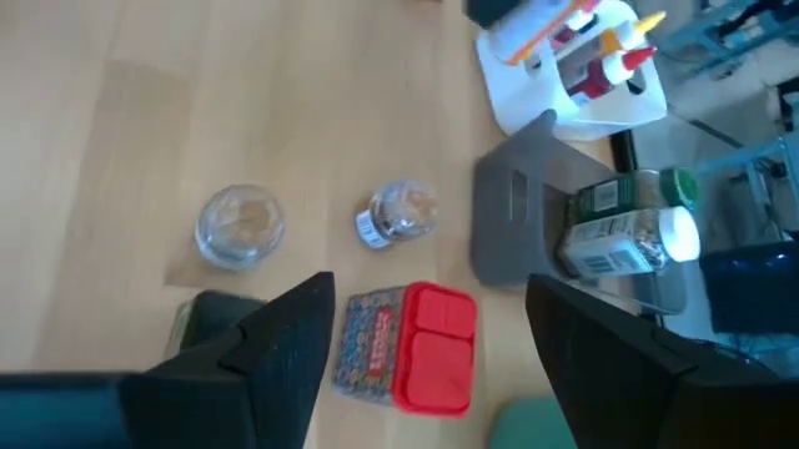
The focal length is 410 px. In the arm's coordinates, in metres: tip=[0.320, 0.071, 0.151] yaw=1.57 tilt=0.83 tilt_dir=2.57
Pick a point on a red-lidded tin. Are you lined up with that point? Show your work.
Red-lidded tin: pixel (410, 347)
Where the gripper would land if lowered vertically: (275, 325)
Gap right in the picture ≈ 0.049 m
Gap up in the picture ≈ -0.013 m
Picture right, in the arm's axes = (cos(yaw), sin(yaw)) = (cos(1.57), sin(1.57)) = (0.001, 1.000)
Picture up, in the arm's axes = (-sin(yaw), cos(yaw)) = (-1.000, 0.001)
Move = gap right · picture right + gap up · picture up = 0.049 · (0.001, 1.000) + (-0.013) · (-1.000, 0.001) = (0.013, 0.049) m
Goal = tip + move = (0.320, 0.071) + (0.013, 0.049) = (0.333, 0.120) m
Length of the move = √(0.013² + 0.049²) = 0.051 m
Lined up (within 0.02 m)? 0.051 ≥ 0.02, so no
